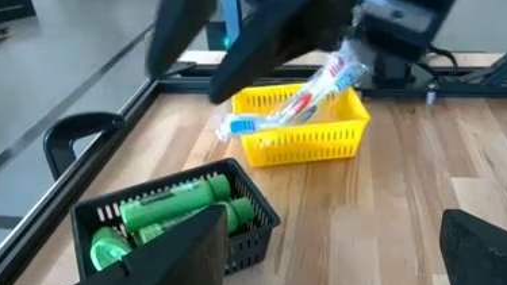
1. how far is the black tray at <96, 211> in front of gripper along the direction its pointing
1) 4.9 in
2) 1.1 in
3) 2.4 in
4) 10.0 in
4
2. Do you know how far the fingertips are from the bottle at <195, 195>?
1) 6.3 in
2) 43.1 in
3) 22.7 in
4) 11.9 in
4
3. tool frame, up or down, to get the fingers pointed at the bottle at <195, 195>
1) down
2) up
1
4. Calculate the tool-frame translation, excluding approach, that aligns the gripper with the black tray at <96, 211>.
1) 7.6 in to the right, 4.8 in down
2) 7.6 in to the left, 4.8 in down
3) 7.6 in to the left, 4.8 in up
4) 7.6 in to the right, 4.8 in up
2
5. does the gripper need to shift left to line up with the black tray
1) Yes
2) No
1
